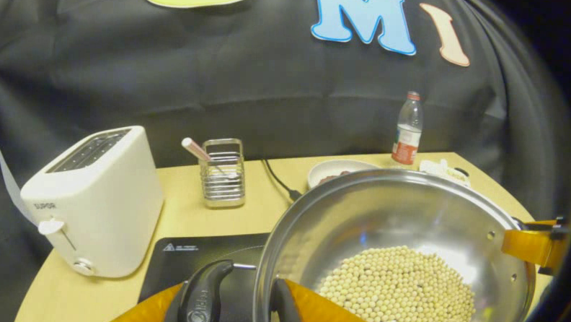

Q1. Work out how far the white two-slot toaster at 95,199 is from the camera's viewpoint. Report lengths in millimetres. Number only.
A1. 178

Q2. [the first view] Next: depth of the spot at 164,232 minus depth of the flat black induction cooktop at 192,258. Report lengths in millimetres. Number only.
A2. 105

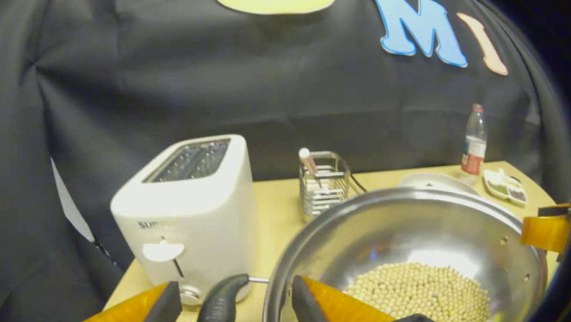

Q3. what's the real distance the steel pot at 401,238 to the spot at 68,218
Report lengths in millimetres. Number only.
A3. 777

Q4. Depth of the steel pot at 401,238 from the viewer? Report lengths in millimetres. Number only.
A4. 236

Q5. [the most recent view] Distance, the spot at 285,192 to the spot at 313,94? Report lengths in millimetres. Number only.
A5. 259

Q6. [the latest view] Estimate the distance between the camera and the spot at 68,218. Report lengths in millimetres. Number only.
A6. 419

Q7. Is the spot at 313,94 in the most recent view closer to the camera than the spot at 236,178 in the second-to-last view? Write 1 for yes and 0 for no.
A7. 0

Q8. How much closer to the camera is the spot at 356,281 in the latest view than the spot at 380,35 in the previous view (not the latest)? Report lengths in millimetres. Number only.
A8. 343

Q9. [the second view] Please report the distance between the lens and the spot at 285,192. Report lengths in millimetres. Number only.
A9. 509

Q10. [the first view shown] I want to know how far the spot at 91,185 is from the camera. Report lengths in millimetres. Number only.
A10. 175

